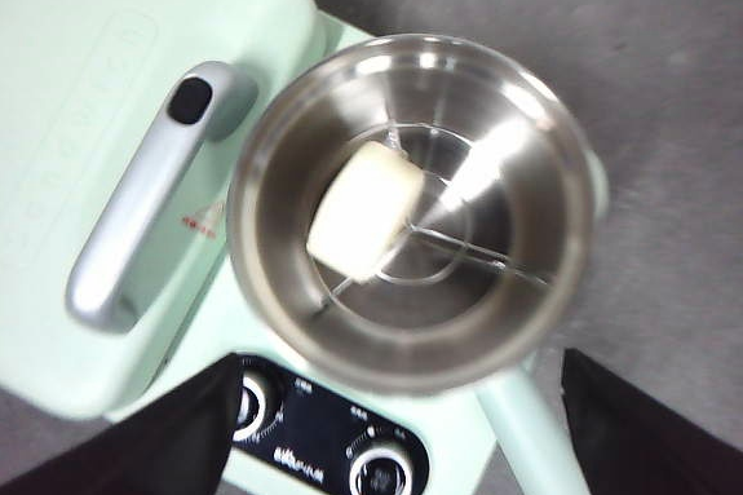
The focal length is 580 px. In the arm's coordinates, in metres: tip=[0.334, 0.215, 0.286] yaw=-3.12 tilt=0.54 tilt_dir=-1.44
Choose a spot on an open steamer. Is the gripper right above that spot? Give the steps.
Open steamer: pixel (411, 207)
Going straight down, the gripper lands at: (420, 348)
Offset right in the image ~ -0.005 m
Offset up in the image ~ 0.064 m
Image right, in the arm's axes = (cos(yaw), sin(yaw)) = (cos(-3.12), sin(-3.12)) = (-1.000, -0.022)
Image up, in the arm's axes = (-sin(yaw), cos(yaw)) = (0.022, -1.000)
Move = offset right * image right + offset up * image up = -0.005 * (-1.000, -0.022) + 0.064 * (0.022, -1.000) = (0.006, -0.064) m
Goal = tip + move = (0.334, 0.215) + (0.006, -0.064) = (0.340, 0.151) m
Distance to move = sqrt(0.006**2 + (-0.064)**2) = 0.064 m
Lined up (within 0.02 m)? 0.064 >= 0.02, so no
